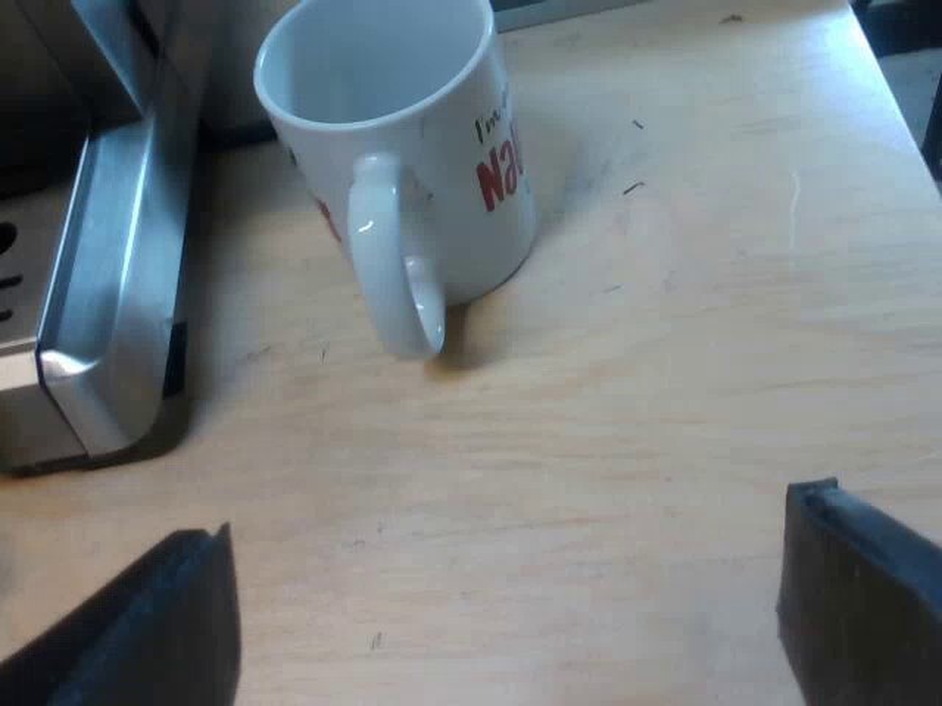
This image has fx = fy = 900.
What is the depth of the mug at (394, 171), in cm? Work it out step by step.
True span ≈ 7.5 cm
Edges: (310, 189), (519, 145)
Apparent span = √((519 - 310)² + (189 - 145)²) = 214 px
Depth = focal length · true span / apparent span = 900 · 7.5 / 214 = 31.5 cm
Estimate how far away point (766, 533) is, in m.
0.275
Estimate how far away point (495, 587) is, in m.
0.284
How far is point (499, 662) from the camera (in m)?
0.270
